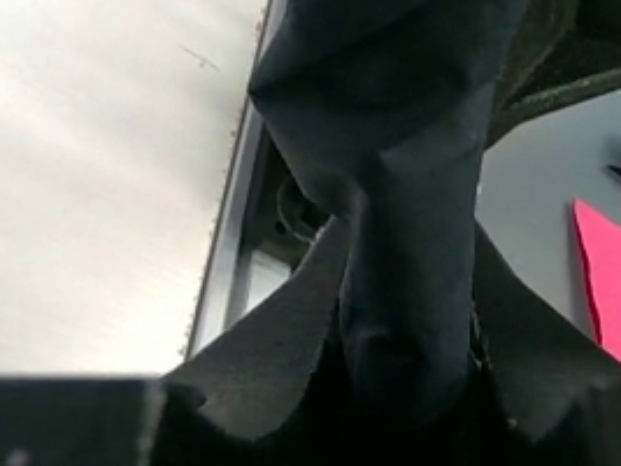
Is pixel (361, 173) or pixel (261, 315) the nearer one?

Pixel (361, 173)

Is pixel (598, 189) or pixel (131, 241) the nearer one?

Pixel (131, 241)

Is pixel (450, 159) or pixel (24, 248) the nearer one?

Pixel (450, 159)

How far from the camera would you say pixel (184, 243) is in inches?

16.4 inches

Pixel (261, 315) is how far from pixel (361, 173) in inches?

1.3 inches

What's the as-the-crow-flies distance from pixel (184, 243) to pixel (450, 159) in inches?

13.7 inches

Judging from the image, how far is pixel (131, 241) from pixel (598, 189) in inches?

15.6 inches

